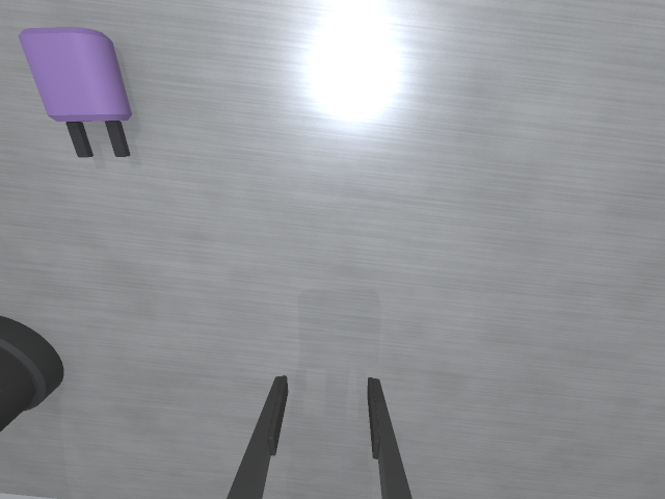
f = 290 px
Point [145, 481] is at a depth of 32cm.
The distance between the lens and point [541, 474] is 29cm.
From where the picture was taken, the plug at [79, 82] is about 14cm away.
